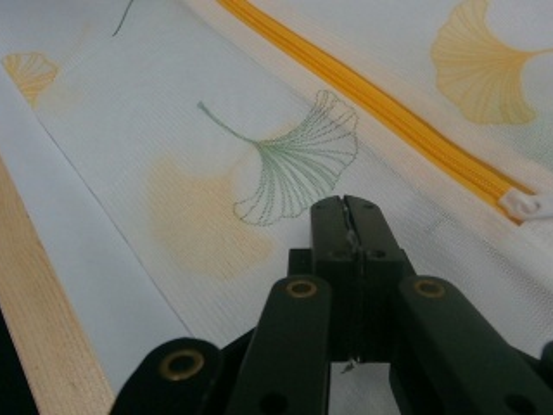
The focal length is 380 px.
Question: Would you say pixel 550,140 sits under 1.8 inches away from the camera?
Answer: no

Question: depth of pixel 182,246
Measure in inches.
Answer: It's 4.9 inches away.

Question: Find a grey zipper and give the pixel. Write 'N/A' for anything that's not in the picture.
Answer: N/A

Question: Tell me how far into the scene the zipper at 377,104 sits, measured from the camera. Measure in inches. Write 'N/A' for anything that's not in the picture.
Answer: That's 4.9 inches.

